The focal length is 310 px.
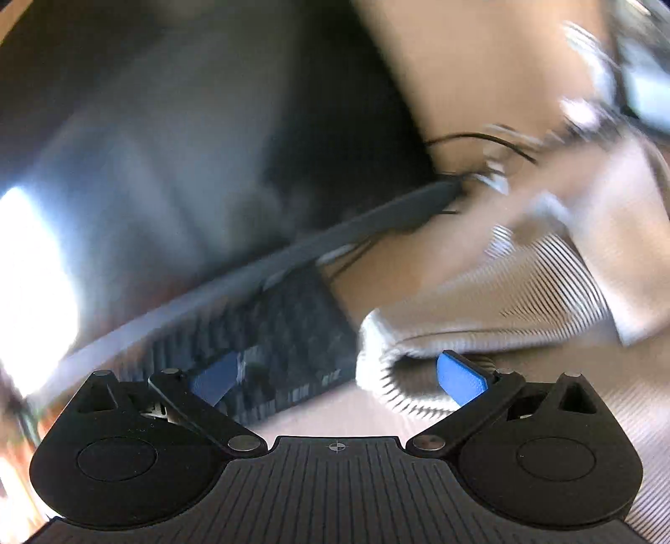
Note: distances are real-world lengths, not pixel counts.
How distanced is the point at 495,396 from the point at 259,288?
0.800 feet

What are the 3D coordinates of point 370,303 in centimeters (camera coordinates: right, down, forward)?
(3.4, 2.6, 30.1)

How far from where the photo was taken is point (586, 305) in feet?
0.546

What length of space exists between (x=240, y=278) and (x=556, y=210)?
0.297 metres

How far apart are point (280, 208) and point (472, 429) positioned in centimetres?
19.9

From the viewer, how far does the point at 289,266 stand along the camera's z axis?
0.249m

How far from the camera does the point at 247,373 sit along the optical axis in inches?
9.63

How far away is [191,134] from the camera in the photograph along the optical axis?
191mm

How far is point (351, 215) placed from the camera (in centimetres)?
23.0

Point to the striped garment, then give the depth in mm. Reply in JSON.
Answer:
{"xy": [524, 293], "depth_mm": 190}

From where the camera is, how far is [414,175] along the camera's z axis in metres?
0.217

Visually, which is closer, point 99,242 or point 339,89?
point 339,89

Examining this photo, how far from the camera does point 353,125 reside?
199 millimetres

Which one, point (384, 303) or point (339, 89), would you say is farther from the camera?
point (384, 303)

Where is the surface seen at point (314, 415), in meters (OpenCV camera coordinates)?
(-0.017, 0.110, 0.230)

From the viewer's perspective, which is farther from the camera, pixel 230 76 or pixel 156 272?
pixel 156 272

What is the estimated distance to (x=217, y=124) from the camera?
19.1cm

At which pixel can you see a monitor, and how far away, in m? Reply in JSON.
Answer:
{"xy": [210, 147], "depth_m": 0.198}

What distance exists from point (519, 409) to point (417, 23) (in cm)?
42.8
